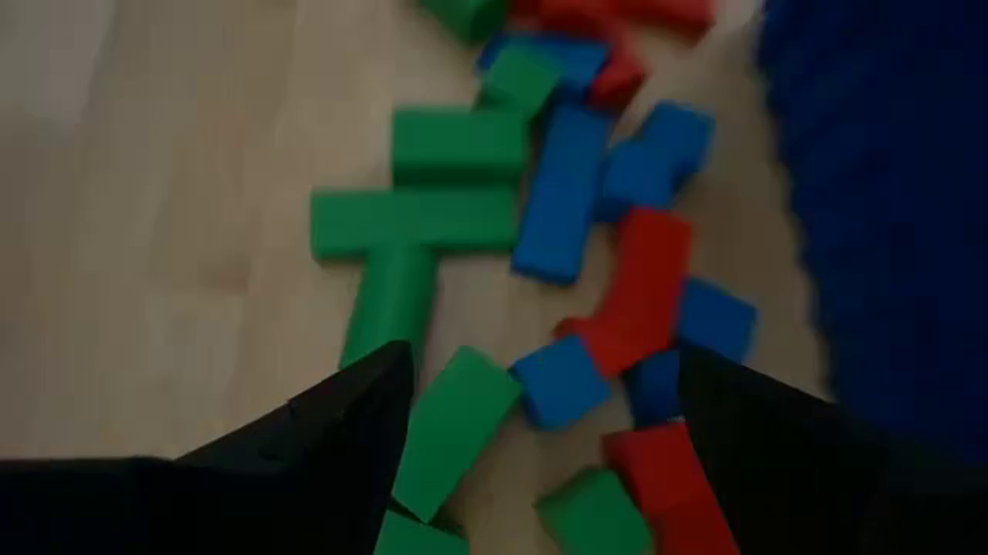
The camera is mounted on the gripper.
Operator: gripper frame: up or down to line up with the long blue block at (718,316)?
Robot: down
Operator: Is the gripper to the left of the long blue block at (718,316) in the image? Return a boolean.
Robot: true
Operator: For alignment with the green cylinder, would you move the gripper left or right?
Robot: left
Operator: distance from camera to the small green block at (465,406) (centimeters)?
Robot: approx. 19.1 centimetres
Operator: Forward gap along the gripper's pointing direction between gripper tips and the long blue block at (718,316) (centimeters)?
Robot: approx. 11.0 centimetres
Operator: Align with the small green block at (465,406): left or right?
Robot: left
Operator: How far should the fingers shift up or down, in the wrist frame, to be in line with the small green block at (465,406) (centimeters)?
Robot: down: 5.7 centimetres
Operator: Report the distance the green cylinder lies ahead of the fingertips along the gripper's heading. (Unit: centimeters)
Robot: approx. 8.9 centimetres
